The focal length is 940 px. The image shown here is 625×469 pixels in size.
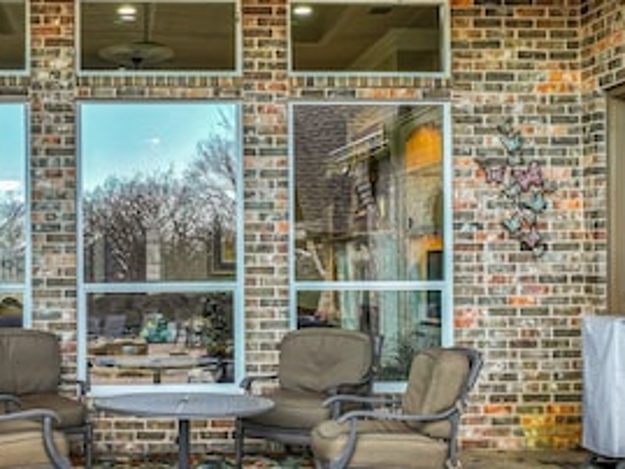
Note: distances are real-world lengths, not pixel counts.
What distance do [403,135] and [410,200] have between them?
0.49 metres

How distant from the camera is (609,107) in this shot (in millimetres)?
7276

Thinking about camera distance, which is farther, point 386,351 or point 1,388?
point 386,351

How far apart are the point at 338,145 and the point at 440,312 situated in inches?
57.4

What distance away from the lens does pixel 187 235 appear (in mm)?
6876

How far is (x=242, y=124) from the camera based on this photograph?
22.8 feet

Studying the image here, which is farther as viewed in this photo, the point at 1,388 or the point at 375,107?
the point at 375,107

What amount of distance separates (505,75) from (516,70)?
10cm

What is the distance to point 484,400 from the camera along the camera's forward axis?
7.25 meters

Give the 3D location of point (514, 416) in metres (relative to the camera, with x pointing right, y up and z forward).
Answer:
(1.47, -1.36, 7.31)

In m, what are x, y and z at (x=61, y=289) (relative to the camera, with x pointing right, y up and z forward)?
(-1.80, -0.39, 6.61)

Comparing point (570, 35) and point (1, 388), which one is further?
point (570, 35)

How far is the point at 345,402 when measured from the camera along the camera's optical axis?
20.7ft

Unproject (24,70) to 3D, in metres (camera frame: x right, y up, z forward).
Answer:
(-2.07, 1.19, 6.59)

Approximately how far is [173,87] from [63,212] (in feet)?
3.98

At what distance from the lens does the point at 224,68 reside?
22.7ft

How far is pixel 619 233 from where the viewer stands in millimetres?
7244

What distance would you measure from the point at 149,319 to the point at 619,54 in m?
3.77

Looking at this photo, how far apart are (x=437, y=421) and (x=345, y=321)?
1873 millimetres

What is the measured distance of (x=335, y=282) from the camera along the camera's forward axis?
712 cm

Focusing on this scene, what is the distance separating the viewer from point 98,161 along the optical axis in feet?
22.1
